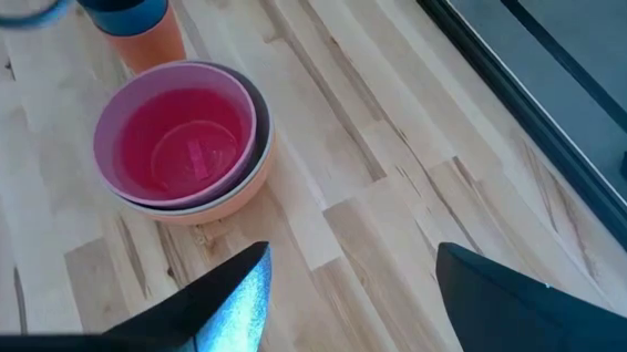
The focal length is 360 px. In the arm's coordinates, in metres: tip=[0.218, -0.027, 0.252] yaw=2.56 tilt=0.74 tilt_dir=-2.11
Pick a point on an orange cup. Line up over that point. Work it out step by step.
Orange cup: pixel (150, 49)
Where the gripper would land: (344, 318)
Gap right in the picture ≈ -0.193 m
Gap up in the picture ≈ 0.253 m
Picture right, in the arm's axes = (cos(yaw), sin(yaw)) = (cos(2.56), sin(2.56)) = (-0.836, 0.549)
Picture up, in the arm's axes = (-sin(yaw), cos(yaw)) = (-0.549, -0.836)
Move = gap right × picture right + gap up × picture up = -0.193 × (-0.836, 0.549) + 0.253 × (-0.549, -0.836) = (0.022, -0.317) m
Target = tip + move = (0.218, -0.027) + (0.022, -0.317) = (0.240, -0.344) m
Distance to move = √(0.022² + (-0.317)²) = 0.318 m
Lined up before the move (within 0.02 m)? 0.318 ≥ 0.02, so no
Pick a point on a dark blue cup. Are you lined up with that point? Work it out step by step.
Dark blue cup: pixel (125, 17)
Where the gripper would land: (344, 318)
Gap right in the picture ≈ -0.199 m
Gap up in the picture ≈ 0.257 m
Picture right, in the arm's axes = (cos(yaw), sin(yaw)) = (cos(2.56), sin(2.56)) = (-0.836, 0.549)
Picture up, in the arm's axes = (-sin(yaw), cos(yaw)) = (-0.549, -0.836)
Move = gap right × picture right + gap up × picture up = -0.199 × (-0.836, 0.549) + 0.257 × (-0.549, -0.836) = (0.025, -0.324) m
Target = tip + move = (0.218, -0.027) + (0.025, -0.324) = (0.243, -0.351) m
Distance to move = √(0.025² + (-0.324)²) = 0.325 m
Lined up (within 0.02 m)? 0.325 ≥ 0.02, so no
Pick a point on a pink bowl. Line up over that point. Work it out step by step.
Pink bowl: pixel (176, 125)
Where the gripper would land: (344, 318)
Gap right in the picture ≈ -0.180 m
Gap up in the picture ≈ 0.198 m
Picture right, in the arm's axes = (cos(yaw), sin(yaw)) = (cos(2.56), sin(2.56)) = (-0.836, 0.549)
Picture up, in the arm's axes = (-sin(yaw), cos(yaw)) = (-0.549, -0.836)
Move = gap right × picture right + gap up × picture up = -0.180 × (-0.836, 0.549) + 0.198 × (-0.549, -0.836) = (0.042, -0.264) m
Target = tip + move = (0.218, -0.027) + (0.042, -0.264) = (0.260, -0.291) m
Distance to move = √(0.042² + (-0.264)²) = 0.267 m
Lined up before the move (within 0.02 m)? 0.267 ≥ 0.02, so no
